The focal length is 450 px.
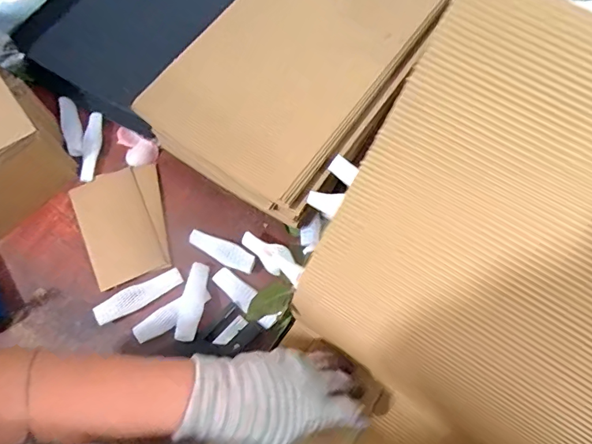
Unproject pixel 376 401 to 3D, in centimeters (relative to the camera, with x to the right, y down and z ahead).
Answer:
(7.7, 17.0, 42.5)

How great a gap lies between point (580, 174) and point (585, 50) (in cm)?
6.1

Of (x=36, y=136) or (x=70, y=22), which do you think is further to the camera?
(x=70, y=22)

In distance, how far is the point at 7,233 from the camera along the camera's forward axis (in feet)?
1.752

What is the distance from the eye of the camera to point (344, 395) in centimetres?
37.4

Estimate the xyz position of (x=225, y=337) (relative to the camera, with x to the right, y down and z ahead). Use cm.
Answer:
(-7.5, 12.4, 48.0)

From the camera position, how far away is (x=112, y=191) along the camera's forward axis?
0.554 meters

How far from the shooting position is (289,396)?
1.114 feet

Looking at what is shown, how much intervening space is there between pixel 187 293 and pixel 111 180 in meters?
0.179

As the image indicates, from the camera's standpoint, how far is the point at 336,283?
0.992ft

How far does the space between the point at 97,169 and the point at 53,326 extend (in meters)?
0.192

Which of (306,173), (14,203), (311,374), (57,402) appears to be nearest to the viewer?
(57,402)

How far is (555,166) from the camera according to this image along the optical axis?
234 mm

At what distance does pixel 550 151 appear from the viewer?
23.3 centimetres

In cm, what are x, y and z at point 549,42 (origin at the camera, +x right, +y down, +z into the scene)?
(12.2, -8.7, 21.5)

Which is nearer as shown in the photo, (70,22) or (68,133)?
(68,133)

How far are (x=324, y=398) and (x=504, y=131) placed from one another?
0.794 ft

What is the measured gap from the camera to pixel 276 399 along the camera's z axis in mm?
334

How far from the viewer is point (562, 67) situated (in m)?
0.219

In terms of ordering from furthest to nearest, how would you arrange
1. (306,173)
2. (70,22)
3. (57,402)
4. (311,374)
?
(70,22), (306,173), (311,374), (57,402)

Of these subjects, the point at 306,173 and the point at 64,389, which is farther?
the point at 306,173

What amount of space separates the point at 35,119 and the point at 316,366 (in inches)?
16.26

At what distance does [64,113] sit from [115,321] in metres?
0.282
